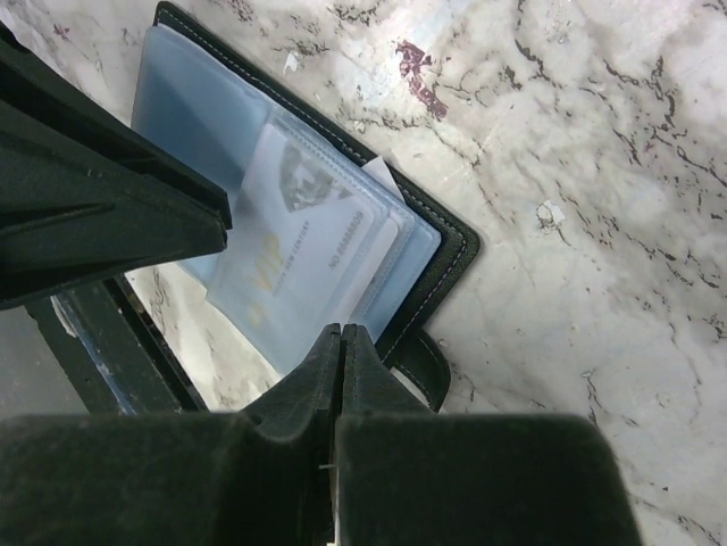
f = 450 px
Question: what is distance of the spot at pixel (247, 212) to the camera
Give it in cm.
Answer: 17.2 cm.

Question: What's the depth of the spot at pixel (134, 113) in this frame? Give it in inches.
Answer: 7.5 in.

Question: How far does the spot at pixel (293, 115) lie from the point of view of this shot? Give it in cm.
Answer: 15.7 cm.

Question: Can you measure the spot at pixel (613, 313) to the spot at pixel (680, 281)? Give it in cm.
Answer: 1.8 cm.

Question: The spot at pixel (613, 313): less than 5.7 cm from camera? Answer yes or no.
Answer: No.

